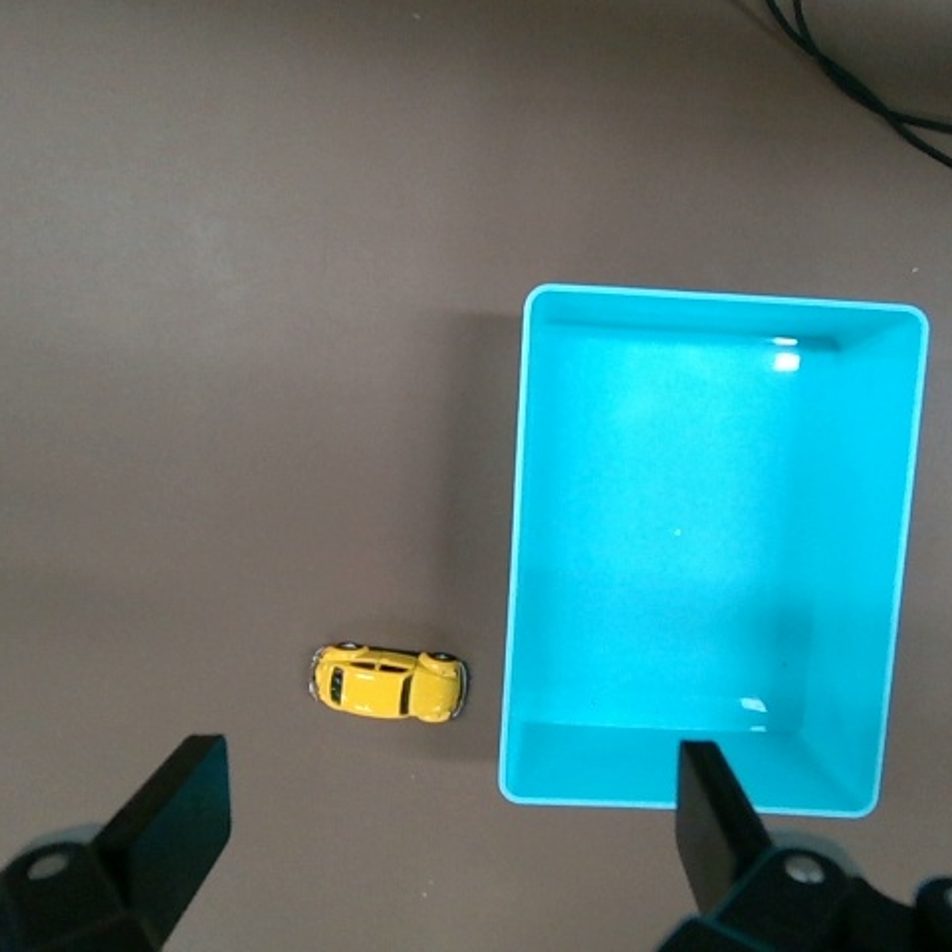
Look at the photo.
Measuring x from the photo's centre, increasing to the left, is the turquoise bin located at x=714, y=467's horizontal error negative or positive? Format: JSON Answer: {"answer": "negative"}
To drag the turquoise bin located at x=714, y=467 toward the centre of the photo, which way should it be pulled, right or left? Format: JSON Answer: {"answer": "left"}
